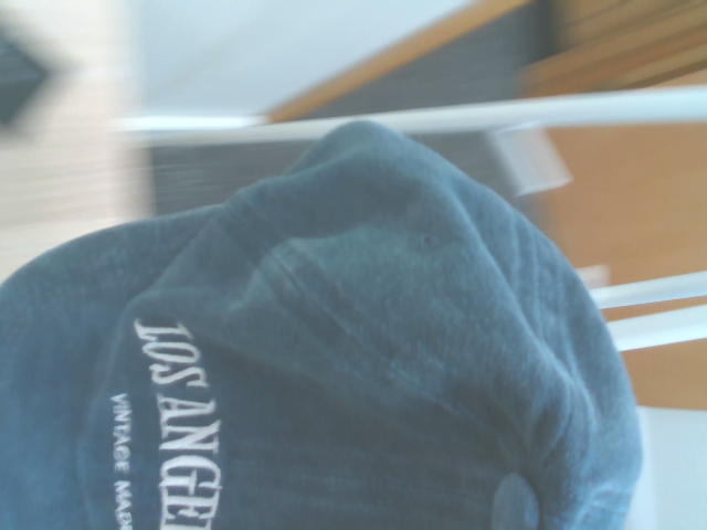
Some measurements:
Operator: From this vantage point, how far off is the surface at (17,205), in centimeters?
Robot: ~42.7 centimeters.
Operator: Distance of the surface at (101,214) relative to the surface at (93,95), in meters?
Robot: ~0.081 meters.
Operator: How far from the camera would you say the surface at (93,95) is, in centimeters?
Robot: ~45.9 centimeters.
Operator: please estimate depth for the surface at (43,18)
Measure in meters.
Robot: ~0.444 meters.
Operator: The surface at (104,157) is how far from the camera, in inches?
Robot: ~18.2 inches.
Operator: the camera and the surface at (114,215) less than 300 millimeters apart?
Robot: No.
